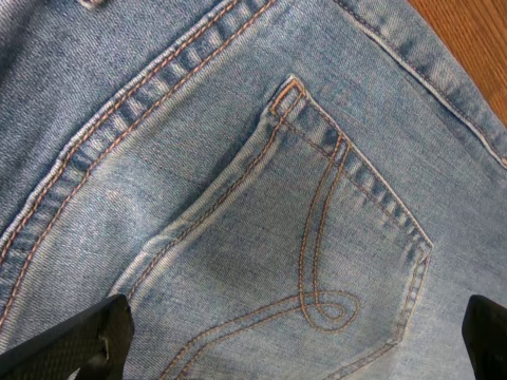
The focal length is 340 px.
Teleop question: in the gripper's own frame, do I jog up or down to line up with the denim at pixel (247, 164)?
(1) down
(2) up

(2) up

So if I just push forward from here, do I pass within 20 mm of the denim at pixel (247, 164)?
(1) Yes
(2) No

(2) No

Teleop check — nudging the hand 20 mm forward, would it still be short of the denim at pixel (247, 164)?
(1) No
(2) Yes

(2) Yes

